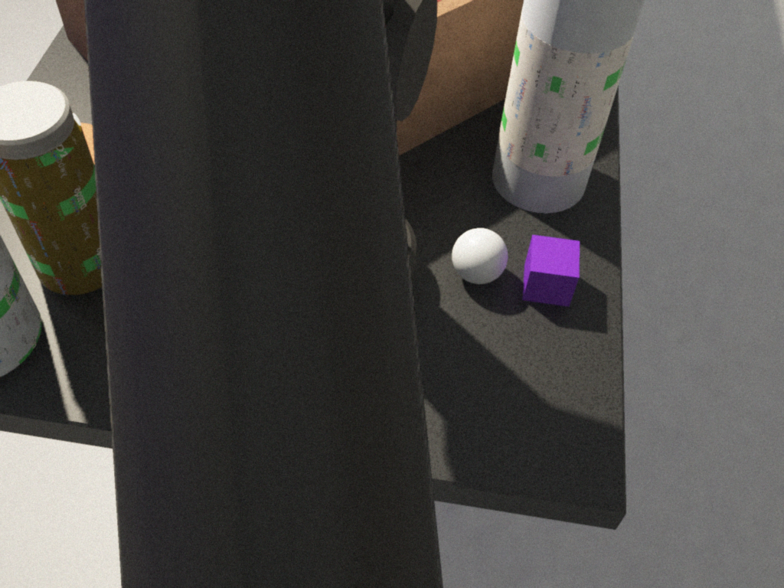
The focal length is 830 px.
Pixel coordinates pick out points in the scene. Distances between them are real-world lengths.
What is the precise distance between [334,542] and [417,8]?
34.7 cm

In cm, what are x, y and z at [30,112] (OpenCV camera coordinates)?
(-21.2, -10.6, 48.8)

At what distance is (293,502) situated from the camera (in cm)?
11.7

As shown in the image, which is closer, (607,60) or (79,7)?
(607,60)

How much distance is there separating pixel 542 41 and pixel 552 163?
0.328 ft

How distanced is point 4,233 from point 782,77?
180.1cm

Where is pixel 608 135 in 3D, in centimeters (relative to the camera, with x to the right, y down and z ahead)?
(18.5, -13.6, 71.2)

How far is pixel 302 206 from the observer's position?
12.3 centimetres

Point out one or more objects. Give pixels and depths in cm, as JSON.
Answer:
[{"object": "ball", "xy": [479, 256], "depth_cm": 57.9}, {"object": "jar", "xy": [50, 186], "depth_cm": 50.2}]

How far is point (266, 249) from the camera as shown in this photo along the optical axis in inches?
4.74

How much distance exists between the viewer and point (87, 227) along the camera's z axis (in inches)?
21.36

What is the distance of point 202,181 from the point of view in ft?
0.396

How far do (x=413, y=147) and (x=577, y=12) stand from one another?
0.210 metres

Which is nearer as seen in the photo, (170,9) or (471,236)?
(170,9)

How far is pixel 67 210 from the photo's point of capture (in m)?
0.522

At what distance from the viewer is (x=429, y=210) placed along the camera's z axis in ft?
2.135

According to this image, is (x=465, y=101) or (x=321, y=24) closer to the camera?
(x=321, y=24)

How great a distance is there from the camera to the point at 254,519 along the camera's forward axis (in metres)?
0.116
